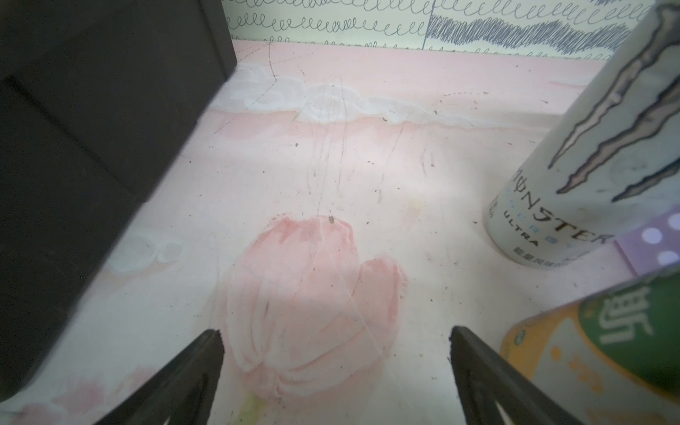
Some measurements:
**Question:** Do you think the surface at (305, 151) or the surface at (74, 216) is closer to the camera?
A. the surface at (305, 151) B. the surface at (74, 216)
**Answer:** B

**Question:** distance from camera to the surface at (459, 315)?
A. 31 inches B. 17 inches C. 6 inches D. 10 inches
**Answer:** C

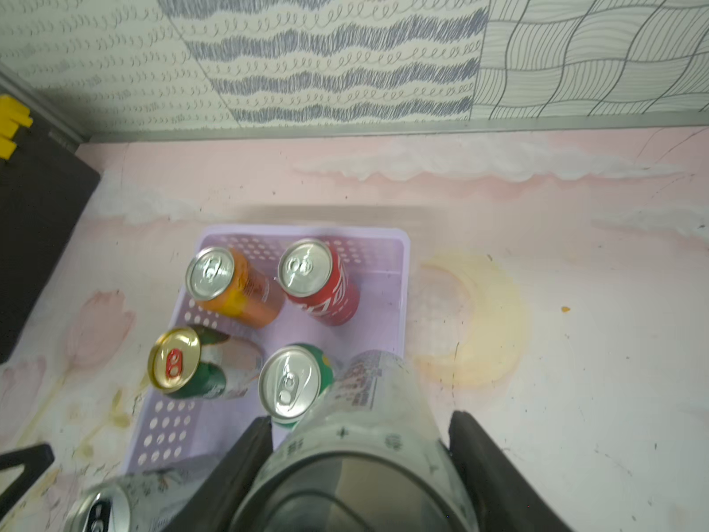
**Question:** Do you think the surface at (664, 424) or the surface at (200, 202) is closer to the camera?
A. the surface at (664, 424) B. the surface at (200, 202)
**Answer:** A

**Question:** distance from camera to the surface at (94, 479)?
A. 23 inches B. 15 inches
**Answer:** B

